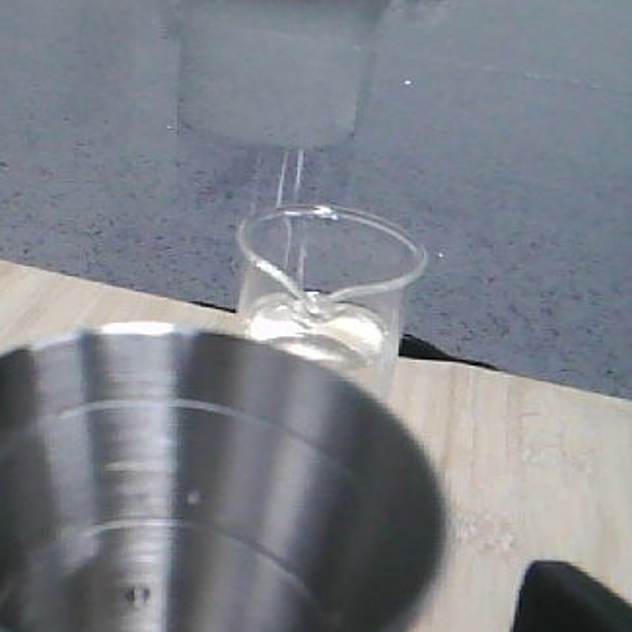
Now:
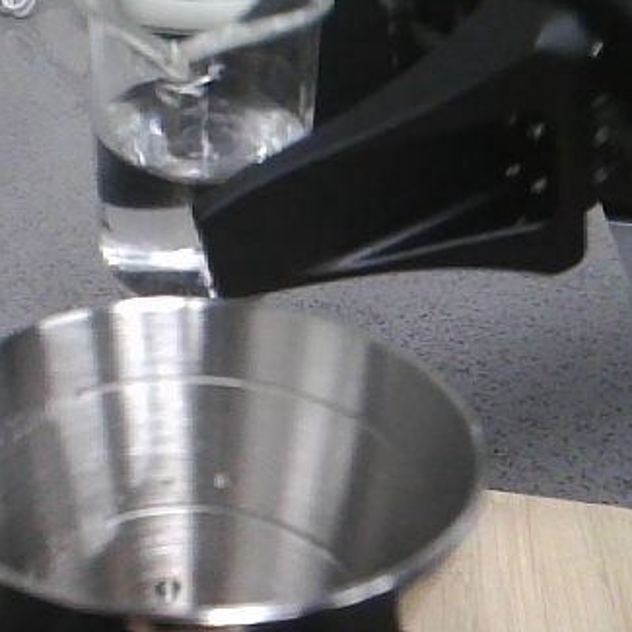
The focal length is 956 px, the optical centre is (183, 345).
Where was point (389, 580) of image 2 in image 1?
on the gripper
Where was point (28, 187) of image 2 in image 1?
[132, 91]
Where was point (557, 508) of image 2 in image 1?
out of view
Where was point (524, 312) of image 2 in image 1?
out of view
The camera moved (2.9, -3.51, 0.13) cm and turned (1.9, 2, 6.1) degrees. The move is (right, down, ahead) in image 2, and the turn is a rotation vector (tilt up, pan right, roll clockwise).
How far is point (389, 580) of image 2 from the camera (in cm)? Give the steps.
Same point in image 1: it moves with the camera, so can't triangulate
Depth ≈ 7.6 cm
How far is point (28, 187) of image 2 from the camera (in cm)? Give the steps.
Same point in image 1: (132, 91)
Lens distortion: small
Without the rotation = (132, 91) rotated by (-1.9, -2, -6.1) degrees = (74, 132)
Disparity in y = 132 − 187 = -55 px
Pixels from centre = 132 − 345 = -213 px
Depth = (focal length × move down − pixels from centre × move ahead) ÷ disparity = (956 × (-3.51) − (-213) × 0.13) ÷ (-55) = (-3355.56 − (-27.69)) ÷ (-55) = -3327.87 ÷ (-55) = 60.5 cm
